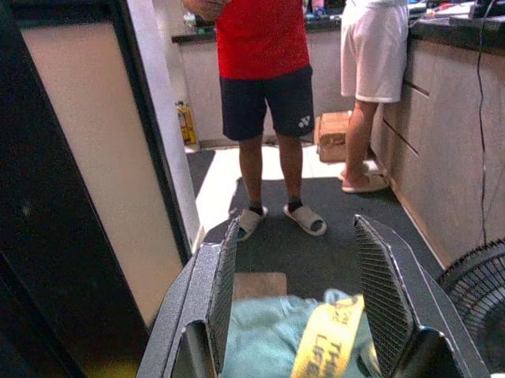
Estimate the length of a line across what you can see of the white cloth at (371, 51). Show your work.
Physical size ≈ 26.6 cm
Edges: (341, 51), (405, 51)
Apparent size = 405 - 341 = 64 px
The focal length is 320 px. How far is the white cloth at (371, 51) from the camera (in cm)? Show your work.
Distance from the camera = focal length × physical size / apparent size = 320 × 26.6 / 64 = 133.0 cm
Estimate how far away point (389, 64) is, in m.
1.365
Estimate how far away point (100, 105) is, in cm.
77.0
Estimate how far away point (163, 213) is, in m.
1.058
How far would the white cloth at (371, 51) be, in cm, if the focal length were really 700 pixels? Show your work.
Distance from the camera = focal length × physical size / apparent size = 700 × 26.6 / 64 = 290.9 cm
